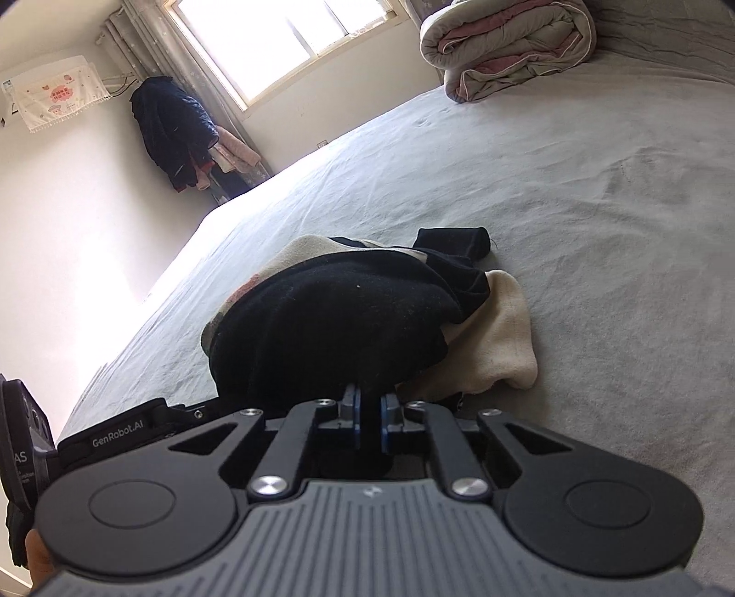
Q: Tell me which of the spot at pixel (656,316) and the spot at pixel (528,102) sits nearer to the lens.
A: the spot at pixel (656,316)
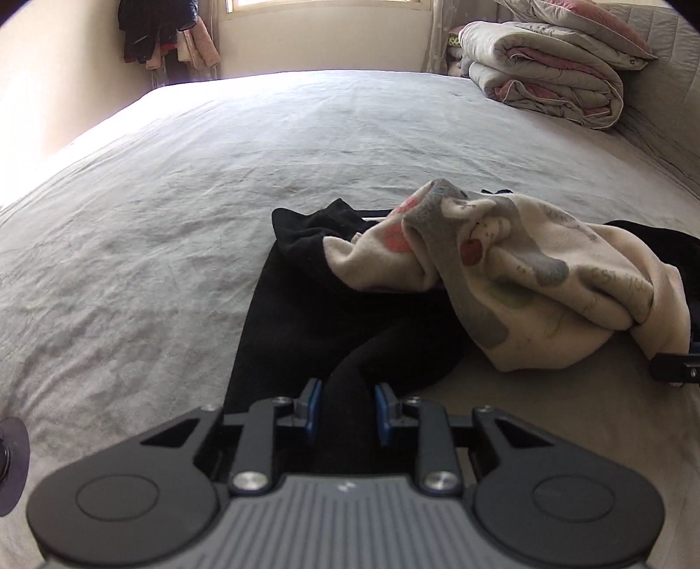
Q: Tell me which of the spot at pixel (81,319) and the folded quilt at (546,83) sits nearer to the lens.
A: the spot at pixel (81,319)
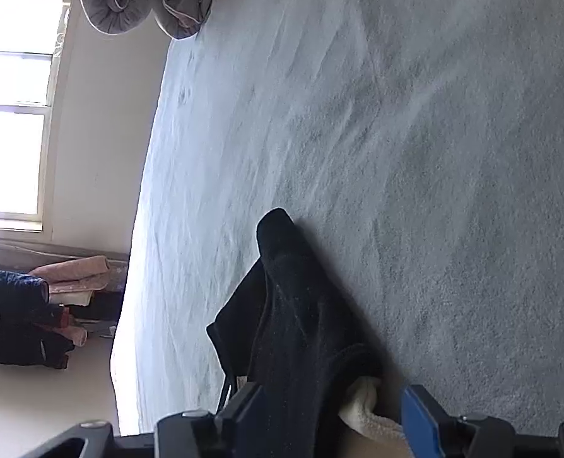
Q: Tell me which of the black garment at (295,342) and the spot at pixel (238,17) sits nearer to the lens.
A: the black garment at (295,342)
